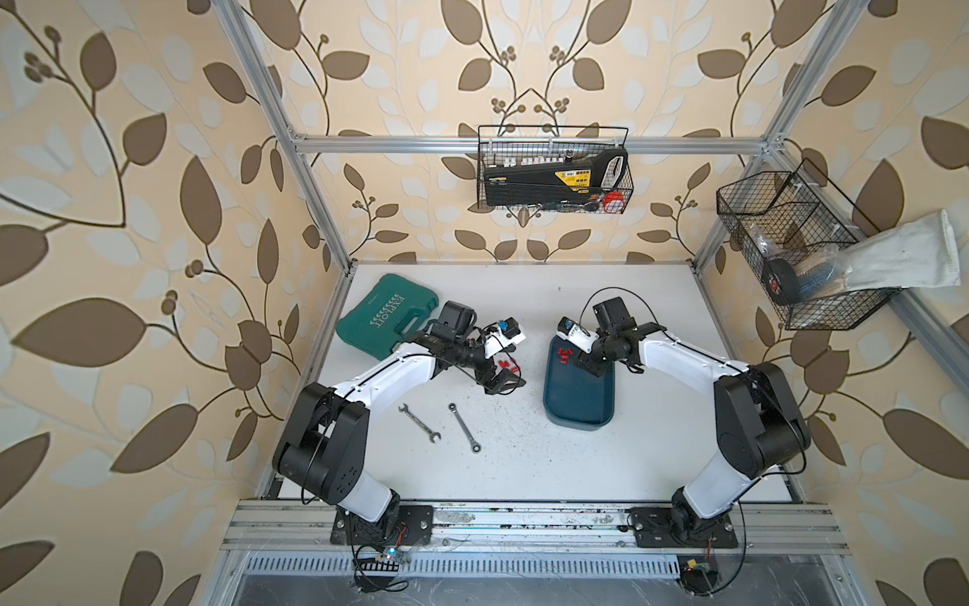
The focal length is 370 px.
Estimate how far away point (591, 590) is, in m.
0.696
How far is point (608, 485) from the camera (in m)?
0.815
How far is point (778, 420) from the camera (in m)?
0.489
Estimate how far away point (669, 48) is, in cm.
78.7
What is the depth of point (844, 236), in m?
0.705
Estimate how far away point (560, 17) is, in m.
0.746
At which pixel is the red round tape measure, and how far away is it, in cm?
(613, 201), 87.7 cm
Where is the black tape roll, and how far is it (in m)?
(781, 281), 0.679 m
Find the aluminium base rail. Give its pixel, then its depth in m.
(458, 532), 0.755 m
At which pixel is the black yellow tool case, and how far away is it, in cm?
(576, 180), 84.9 cm
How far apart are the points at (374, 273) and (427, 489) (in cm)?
67.7
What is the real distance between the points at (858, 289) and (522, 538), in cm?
74.4
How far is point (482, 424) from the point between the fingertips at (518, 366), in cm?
18.2
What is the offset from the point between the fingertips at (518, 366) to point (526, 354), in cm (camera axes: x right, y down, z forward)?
3.2, 0.0, 19.1
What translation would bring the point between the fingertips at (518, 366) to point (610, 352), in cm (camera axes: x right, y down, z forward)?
19.1, -3.8, -4.9
